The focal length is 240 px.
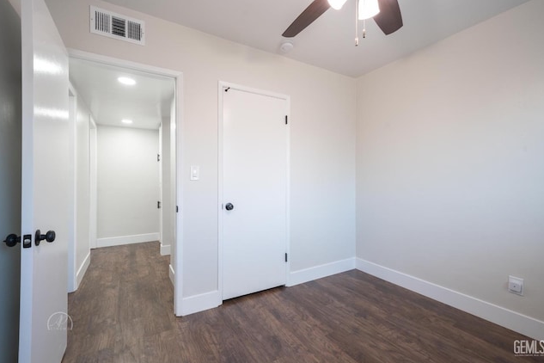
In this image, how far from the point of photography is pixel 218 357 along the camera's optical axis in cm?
165

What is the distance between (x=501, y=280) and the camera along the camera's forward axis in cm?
202

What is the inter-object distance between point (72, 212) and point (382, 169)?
367cm

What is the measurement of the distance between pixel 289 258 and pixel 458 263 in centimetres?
167

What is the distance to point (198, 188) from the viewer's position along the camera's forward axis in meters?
2.24

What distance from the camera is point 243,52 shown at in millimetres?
2451

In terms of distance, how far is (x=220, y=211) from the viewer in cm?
235

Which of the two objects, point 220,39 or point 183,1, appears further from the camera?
point 220,39

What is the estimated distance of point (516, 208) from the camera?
1.95 m

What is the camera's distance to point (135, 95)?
3006mm

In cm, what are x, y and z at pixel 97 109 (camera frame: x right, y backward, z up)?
(-265, -361, 109)

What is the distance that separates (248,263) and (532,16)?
322 cm

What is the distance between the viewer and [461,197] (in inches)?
89.3

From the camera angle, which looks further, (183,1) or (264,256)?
(264,256)

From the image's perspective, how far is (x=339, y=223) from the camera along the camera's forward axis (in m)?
3.18

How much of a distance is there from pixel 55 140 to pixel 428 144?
3.16m

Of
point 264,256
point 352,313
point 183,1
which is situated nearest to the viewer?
point 183,1

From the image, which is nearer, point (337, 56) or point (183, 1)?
point (183, 1)

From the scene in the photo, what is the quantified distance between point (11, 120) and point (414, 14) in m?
2.95

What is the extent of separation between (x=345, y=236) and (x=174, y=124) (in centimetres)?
254

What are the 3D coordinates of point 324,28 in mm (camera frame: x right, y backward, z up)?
(482, -2178, 1401)

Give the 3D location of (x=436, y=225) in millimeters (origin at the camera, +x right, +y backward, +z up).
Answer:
(1712, -2464, -462)

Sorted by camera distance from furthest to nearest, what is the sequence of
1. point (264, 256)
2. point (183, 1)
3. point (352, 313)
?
1. point (264, 256)
2. point (352, 313)
3. point (183, 1)
